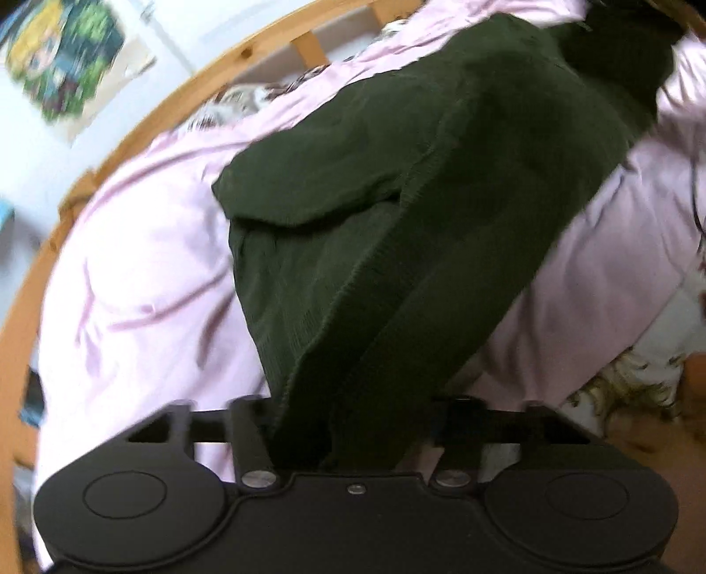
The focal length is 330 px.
Q: Give the depth of point [418, 300] relative to the camera. I need it in inches. Tell me briefly.
A: Point [418, 300] appears at a camera distance of 3.9 in.
Q: Range to point [289, 197], in inches? Tell me briefly.
A: The range from the camera to point [289, 197] is 11.9 in.
Q: From the camera, how far is point [114, 395], in inches? Tell me briefly.
A: The z-distance from the camera to point [114, 395] is 7.8 in.
Q: Depth of point [380, 37] minus depth of point [213, 325], in inches? Tell me briefly.
A: In this image, point [380, 37] is behind point [213, 325] by roughly 10.1 in.
